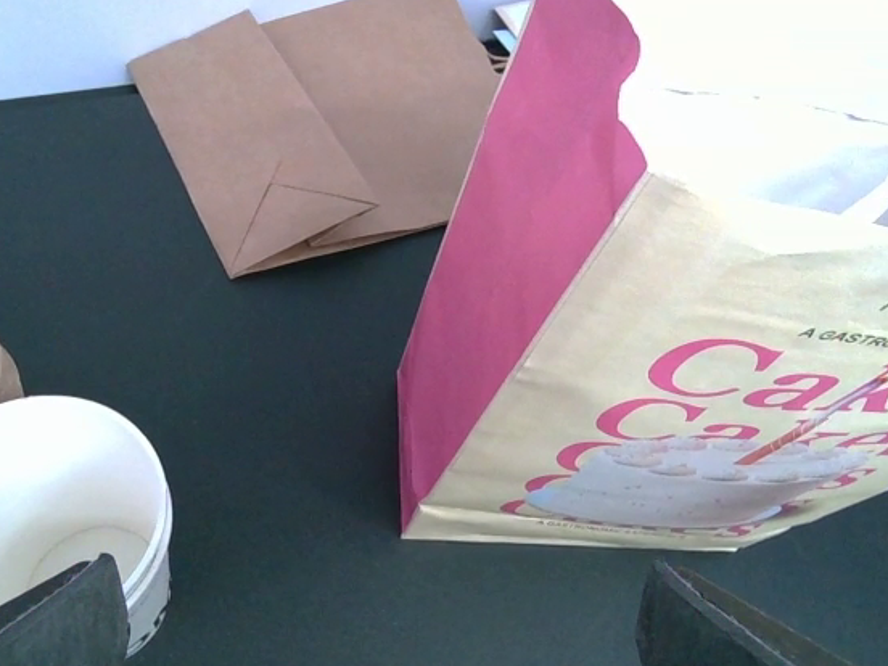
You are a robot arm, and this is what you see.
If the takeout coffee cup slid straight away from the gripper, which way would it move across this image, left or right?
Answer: Left
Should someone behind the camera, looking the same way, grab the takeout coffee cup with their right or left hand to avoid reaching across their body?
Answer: Left
